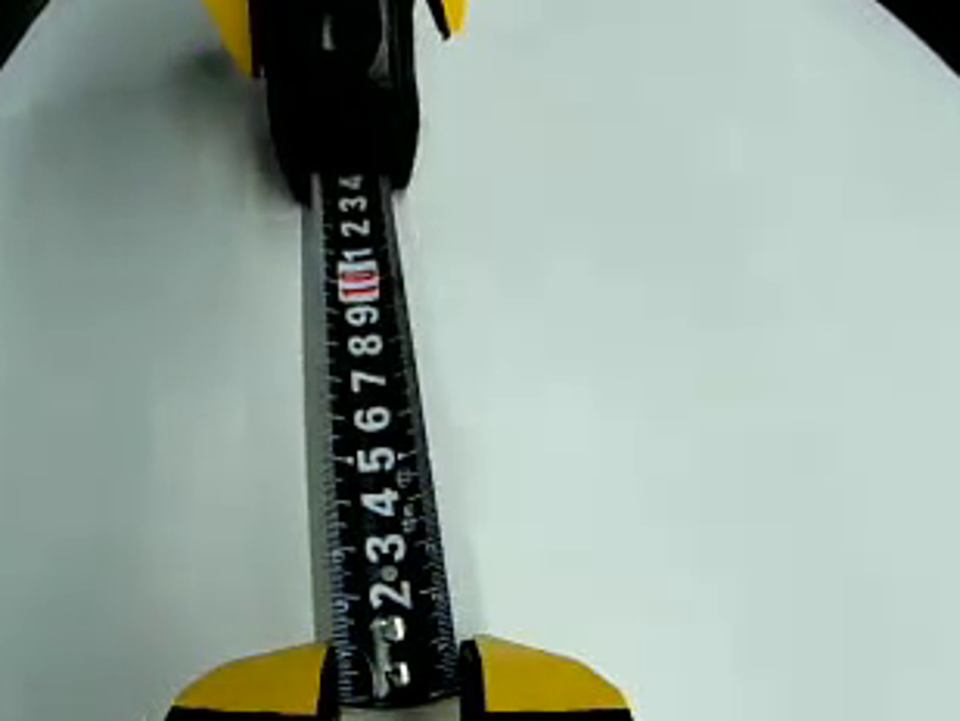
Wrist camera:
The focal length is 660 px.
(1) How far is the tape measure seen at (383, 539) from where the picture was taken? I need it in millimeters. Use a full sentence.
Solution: Relative to the camera, the tape measure seen at (383, 539) sits at a depth of 129 mm.
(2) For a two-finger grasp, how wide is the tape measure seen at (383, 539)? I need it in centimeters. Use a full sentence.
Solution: From the image, the width of the tape measure seen at (383, 539) is estimated at 2.4 cm.
